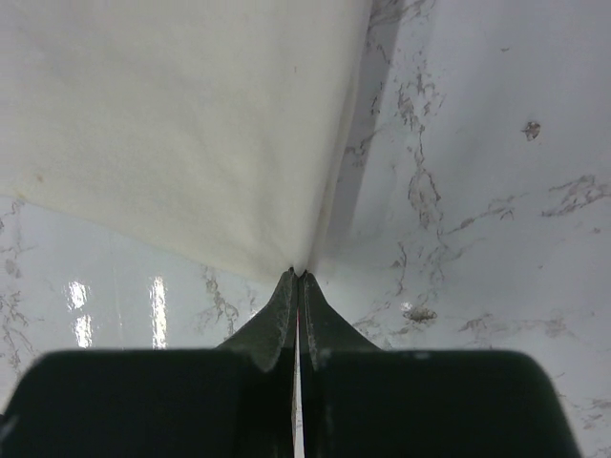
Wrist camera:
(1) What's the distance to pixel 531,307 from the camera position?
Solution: approximately 143 millimeters
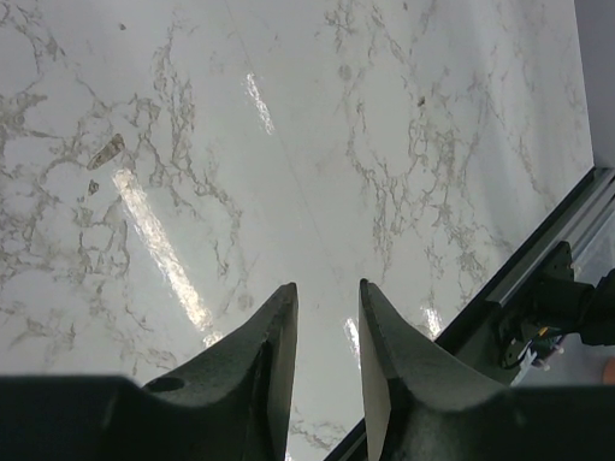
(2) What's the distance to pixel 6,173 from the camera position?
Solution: approximately 245 millimeters
